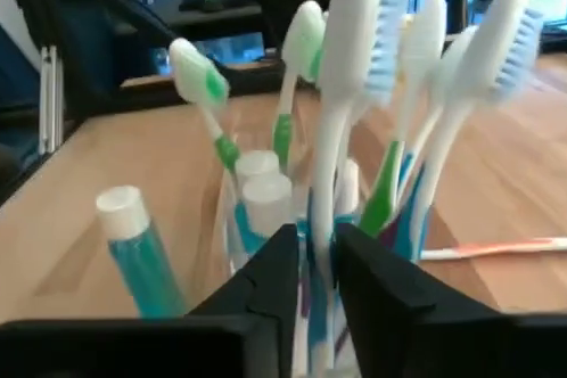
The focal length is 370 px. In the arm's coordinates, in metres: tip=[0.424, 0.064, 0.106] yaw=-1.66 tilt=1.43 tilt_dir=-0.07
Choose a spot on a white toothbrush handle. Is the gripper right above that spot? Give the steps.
White toothbrush handle: pixel (340, 107)
Going straight down, the gripper lands at: (322, 235)
Gap right in the image ≈ 0.009 m
Gap up in the image ≈ -0.003 m
Image right, in the arm's axes = (cos(yaw), sin(yaw)) = (cos(-1.66), sin(-1.66)) = (-0.089, -0.996)
Image up, in the arm's axes = (-sin(yaw), cos(yaw)) = (0.996, -0.089)
Move = gap right × image right + gap up × image up = 0.009 × (-0.089, -0.996) + (-0.003) × (0.996, -0.089) = (-0.004, -0.009) m
New position = tip + move = (0.424, 0.064) + (-0.004, -0.009) = (0.420, 0.055) m
Distance to move = √((-0.004)² + (-0.009)²) = 0.010 m
Lined up (within 0.02 m)? 0.010 < 0.02, so yes
